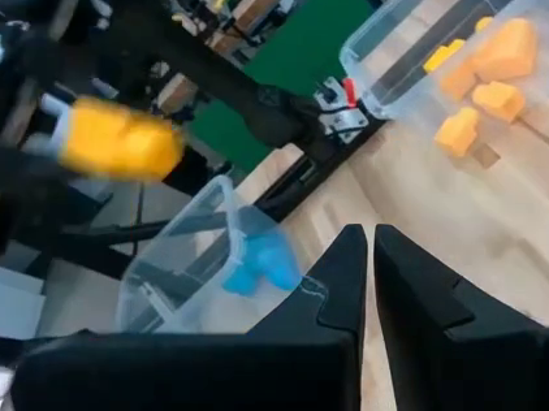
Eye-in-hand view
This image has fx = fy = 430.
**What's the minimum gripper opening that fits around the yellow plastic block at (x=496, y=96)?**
38 mm

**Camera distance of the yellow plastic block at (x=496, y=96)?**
483 mm

